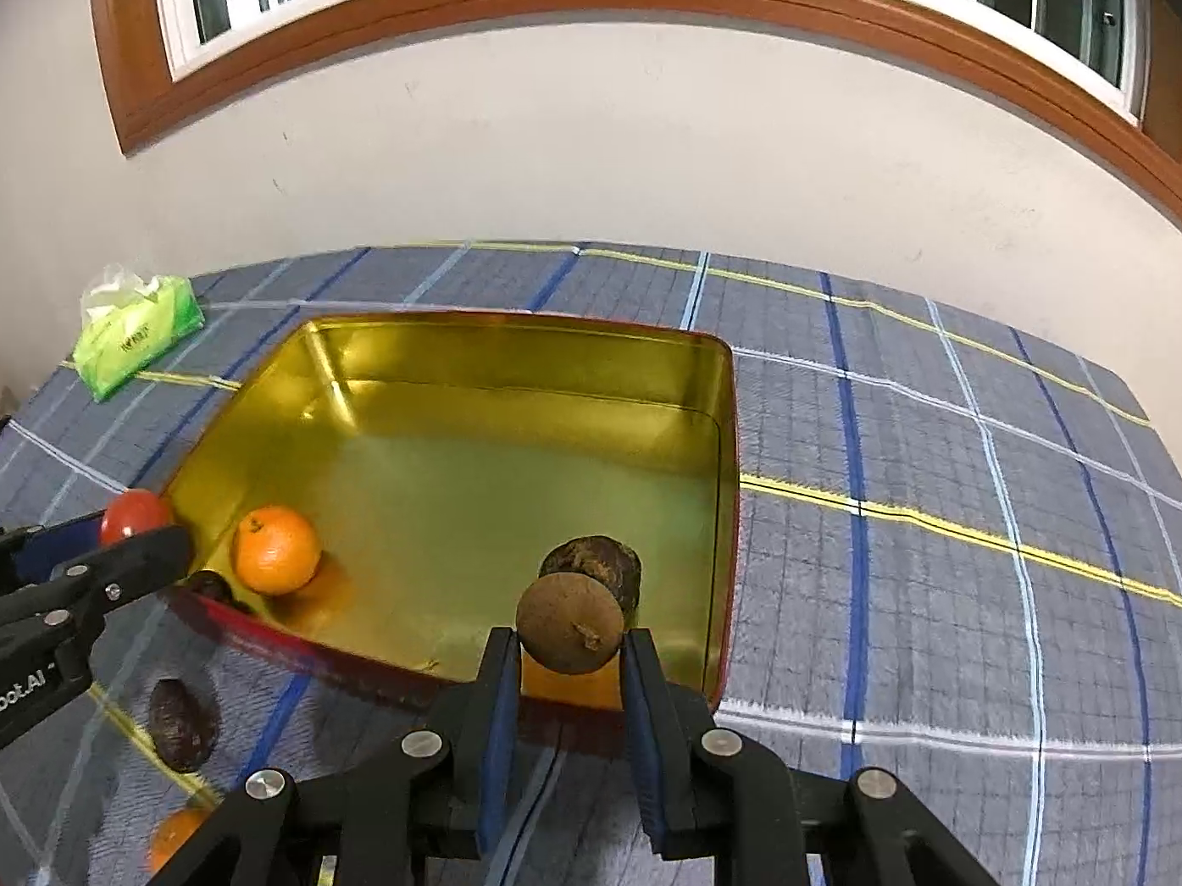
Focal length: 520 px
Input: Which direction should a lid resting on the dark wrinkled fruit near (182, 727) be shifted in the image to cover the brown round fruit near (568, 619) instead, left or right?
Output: right
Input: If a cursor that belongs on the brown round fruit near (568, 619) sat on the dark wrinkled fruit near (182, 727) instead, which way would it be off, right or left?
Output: left
